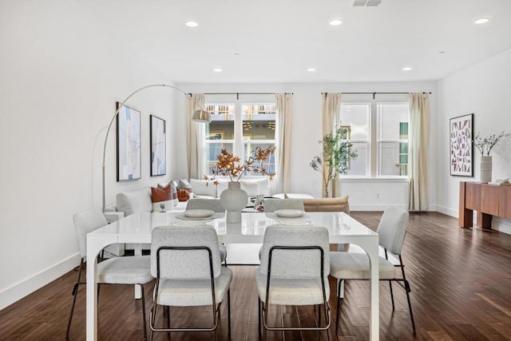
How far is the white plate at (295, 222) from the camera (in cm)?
246.9
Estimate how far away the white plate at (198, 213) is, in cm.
266.8
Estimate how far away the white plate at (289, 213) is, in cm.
269.5
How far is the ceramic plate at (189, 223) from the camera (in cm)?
245.8
